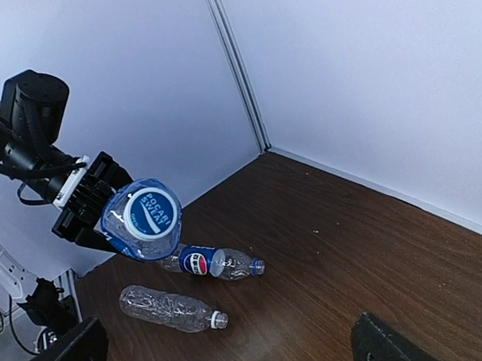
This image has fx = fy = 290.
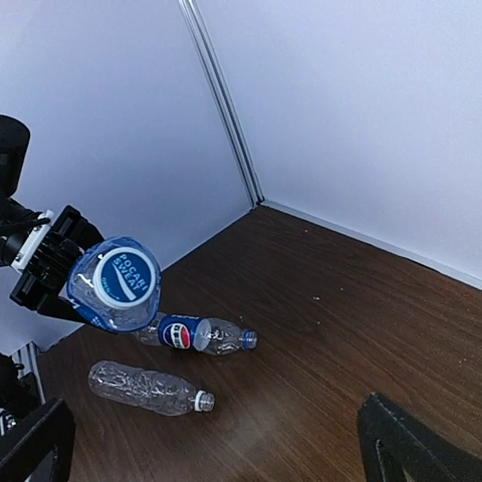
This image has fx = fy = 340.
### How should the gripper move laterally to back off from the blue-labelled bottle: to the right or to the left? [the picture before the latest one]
Right

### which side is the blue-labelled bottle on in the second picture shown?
Left

